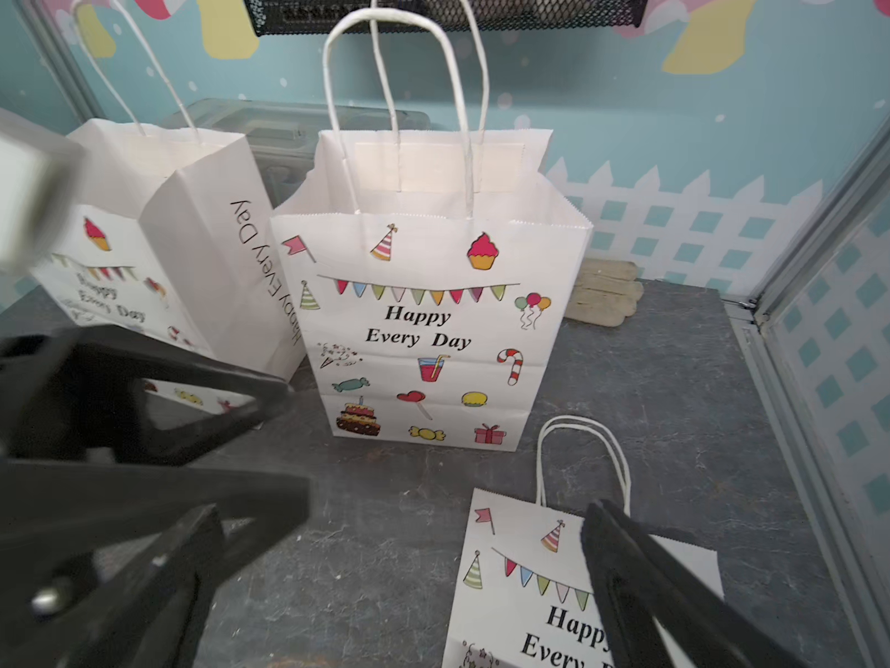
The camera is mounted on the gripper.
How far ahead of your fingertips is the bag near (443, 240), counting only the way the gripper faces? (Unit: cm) 18.2 centimeters.
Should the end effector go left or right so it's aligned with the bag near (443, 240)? Right, as far as I can tell.
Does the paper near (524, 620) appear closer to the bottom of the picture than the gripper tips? Yes.
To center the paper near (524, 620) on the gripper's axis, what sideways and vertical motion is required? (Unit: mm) Shift 102 millimeters right and 257 millimeters down.
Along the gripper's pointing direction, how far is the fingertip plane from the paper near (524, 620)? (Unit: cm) The paper near (524, 620) is 11.3 centimeters ahead.
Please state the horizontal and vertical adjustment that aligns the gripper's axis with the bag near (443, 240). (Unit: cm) Go 2.6 centimeters right and 2.3 centimeters up.
